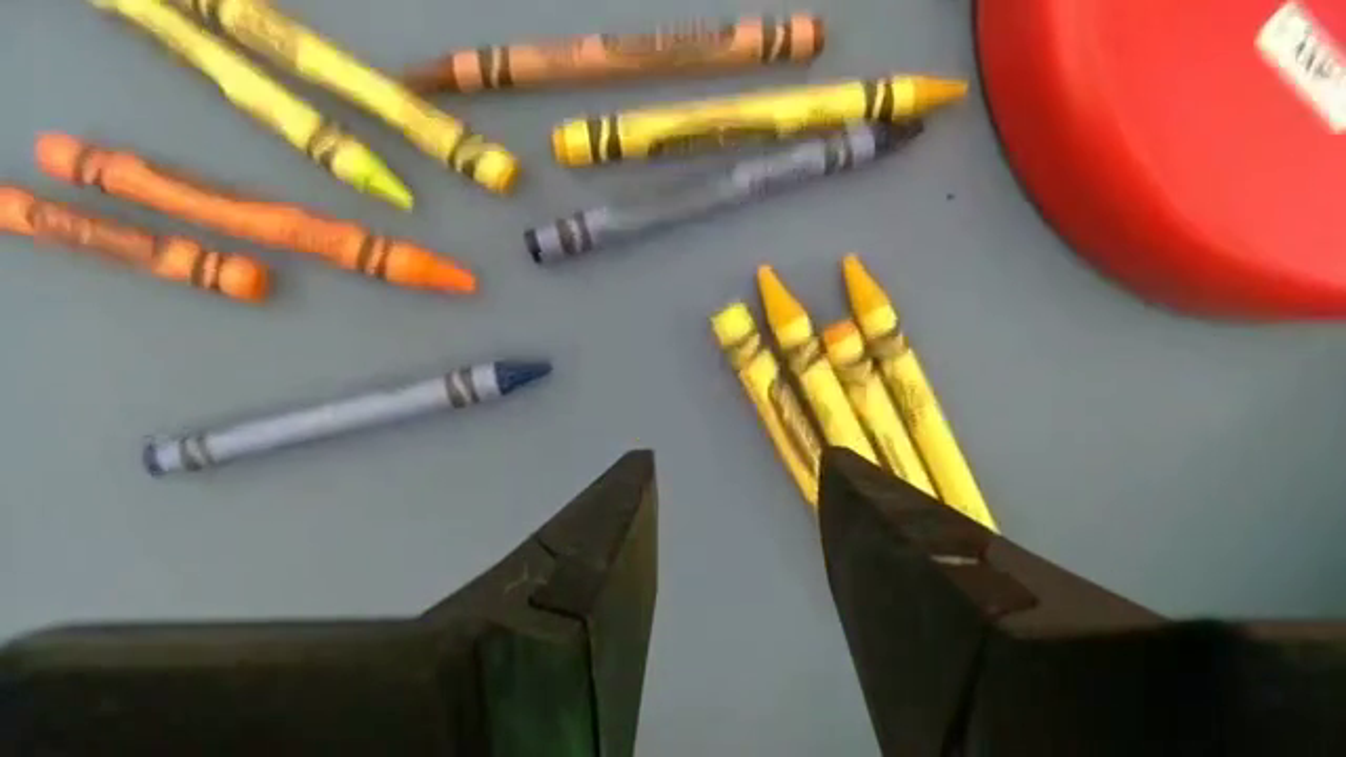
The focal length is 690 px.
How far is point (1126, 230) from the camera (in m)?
0.142
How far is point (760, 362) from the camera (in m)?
0.153
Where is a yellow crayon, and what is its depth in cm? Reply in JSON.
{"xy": [871, 305], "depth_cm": 15.3}
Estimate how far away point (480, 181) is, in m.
0.148
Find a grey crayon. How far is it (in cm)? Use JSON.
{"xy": [825, 156], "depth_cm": 15.0}
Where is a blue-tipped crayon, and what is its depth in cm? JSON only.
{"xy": [198, 451], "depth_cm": 15.1}
